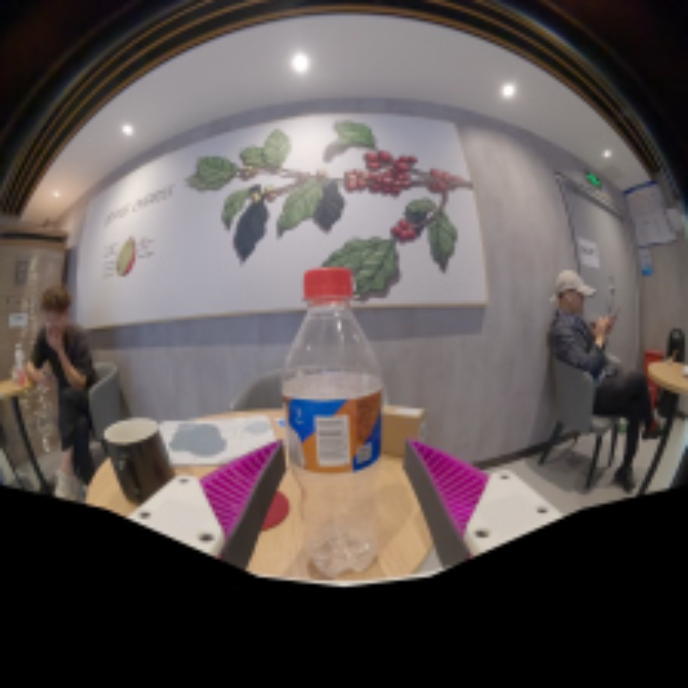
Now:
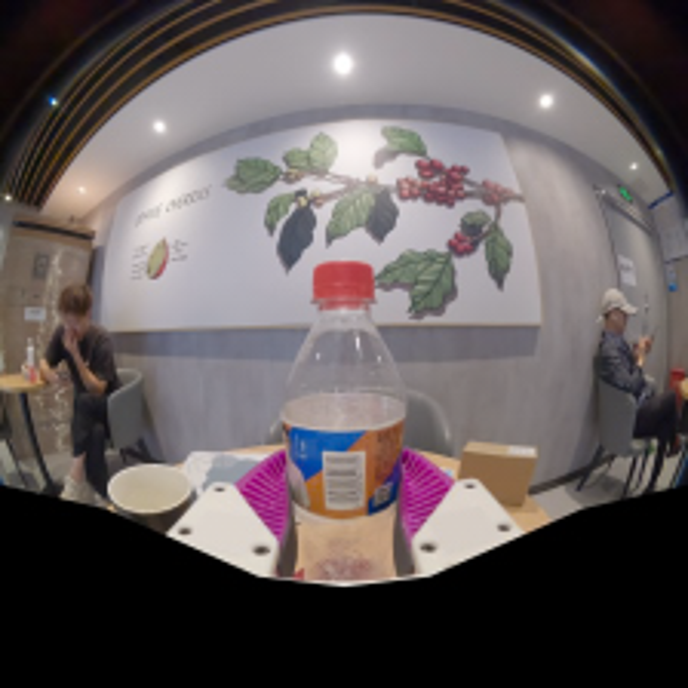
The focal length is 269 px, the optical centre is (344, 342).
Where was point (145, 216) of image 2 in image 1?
[114, 216]
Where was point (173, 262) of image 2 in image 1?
[141, 259]
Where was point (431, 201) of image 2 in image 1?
[377, 191]
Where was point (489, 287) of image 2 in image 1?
[433, 269]
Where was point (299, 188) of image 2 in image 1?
[253, 185]
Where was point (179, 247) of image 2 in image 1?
[146, 244]
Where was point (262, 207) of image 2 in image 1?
[220, 203]
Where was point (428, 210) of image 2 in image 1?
[374, 200]
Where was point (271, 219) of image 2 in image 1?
[228, 214]
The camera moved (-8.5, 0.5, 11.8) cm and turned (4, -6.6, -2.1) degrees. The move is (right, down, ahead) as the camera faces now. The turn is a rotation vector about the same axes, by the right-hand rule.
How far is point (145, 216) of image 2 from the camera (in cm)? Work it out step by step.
Same point in image 1: (114, 216)
Lens distortion: too large to triangulate
Depth by eye: about 136.9 cm
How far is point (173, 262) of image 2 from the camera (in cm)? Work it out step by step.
Same point in image 1: (141, 259)
Lens distortion: too large to triangulate
Depth by eye: about 134.0 cm
